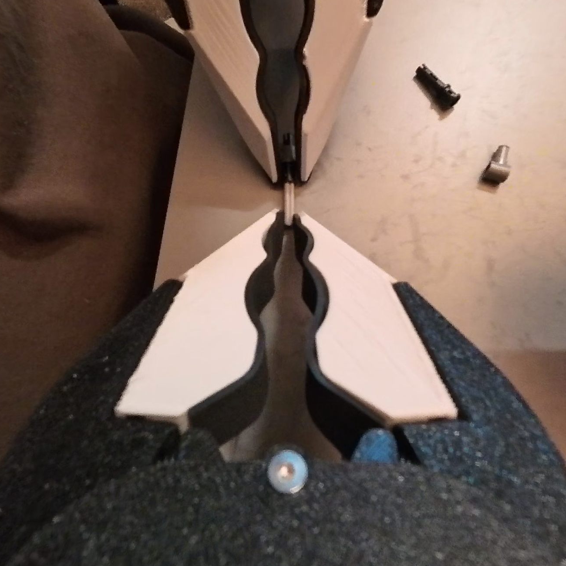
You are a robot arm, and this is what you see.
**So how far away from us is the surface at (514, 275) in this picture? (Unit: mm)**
approximately 139 millimeters

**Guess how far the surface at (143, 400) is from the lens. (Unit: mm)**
approximately 69 millimeters

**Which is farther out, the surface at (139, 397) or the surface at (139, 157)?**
the surface at (139, 157)

